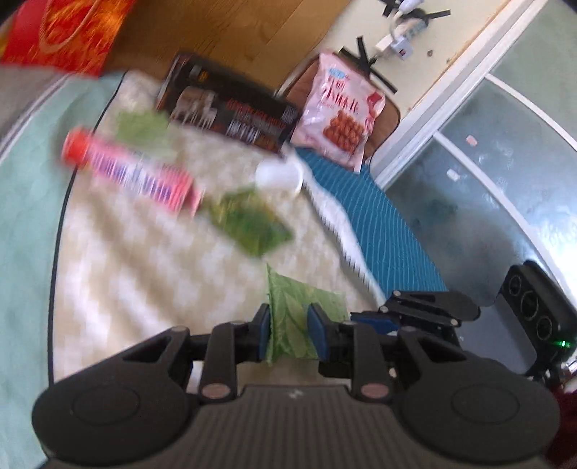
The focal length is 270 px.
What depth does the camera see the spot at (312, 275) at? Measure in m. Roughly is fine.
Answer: About 0.25 meters.
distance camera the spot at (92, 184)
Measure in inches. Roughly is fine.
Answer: About 6 inches.
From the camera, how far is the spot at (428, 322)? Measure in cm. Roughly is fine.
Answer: About 19 centimeters.
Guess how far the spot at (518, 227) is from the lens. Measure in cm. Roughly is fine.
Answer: About 48 centimeters.
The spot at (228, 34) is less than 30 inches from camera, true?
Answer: Yes.
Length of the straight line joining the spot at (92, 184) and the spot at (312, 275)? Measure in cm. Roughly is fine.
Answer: About 21 centimeters.
